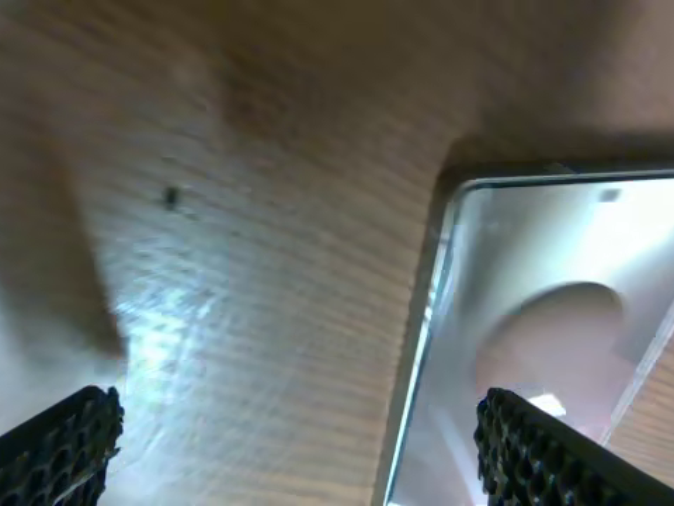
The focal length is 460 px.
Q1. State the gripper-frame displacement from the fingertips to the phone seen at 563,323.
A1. right by 71 millimetres; up by 2 millimetres; forward by 30 millimetres

